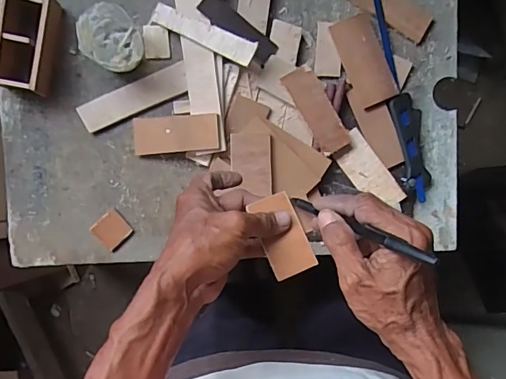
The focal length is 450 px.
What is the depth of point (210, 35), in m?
0.534
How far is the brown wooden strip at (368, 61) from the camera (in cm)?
56.5
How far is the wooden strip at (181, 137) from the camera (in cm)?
54.6
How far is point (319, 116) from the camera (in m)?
0.552
